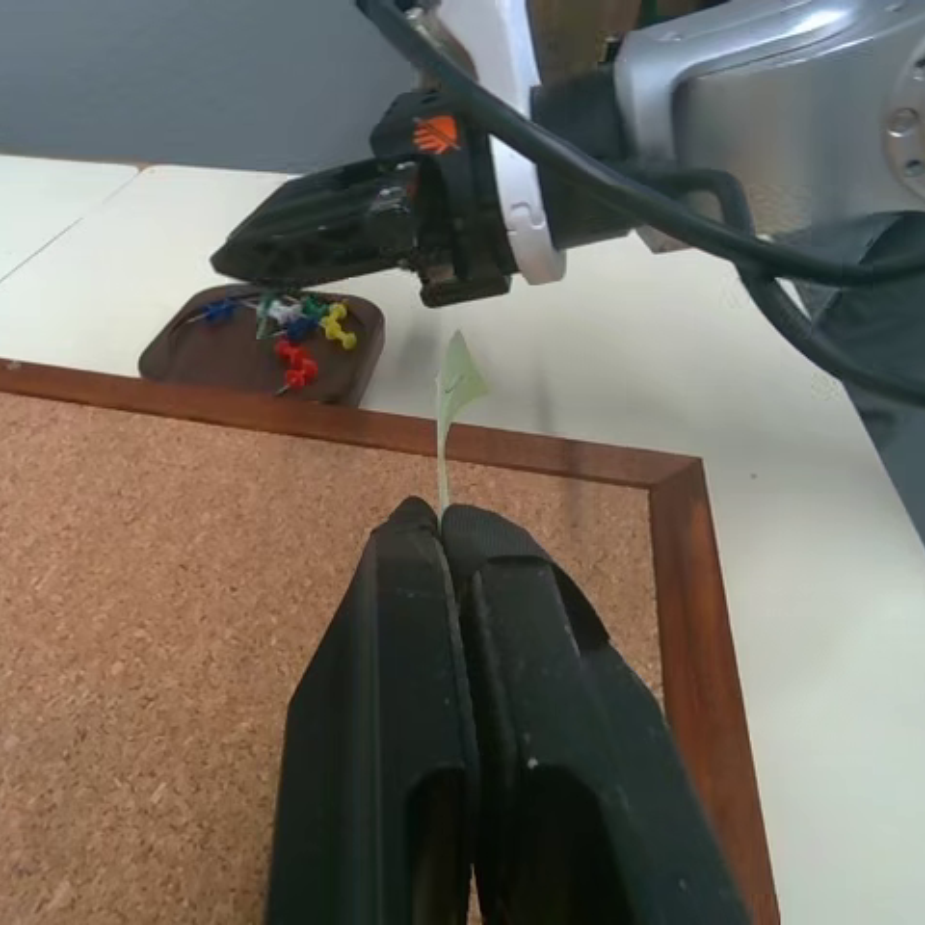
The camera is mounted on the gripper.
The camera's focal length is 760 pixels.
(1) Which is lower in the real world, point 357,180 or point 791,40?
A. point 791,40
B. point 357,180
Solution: B
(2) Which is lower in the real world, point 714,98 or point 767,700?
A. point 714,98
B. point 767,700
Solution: B
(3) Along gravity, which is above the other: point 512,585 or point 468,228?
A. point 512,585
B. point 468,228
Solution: A
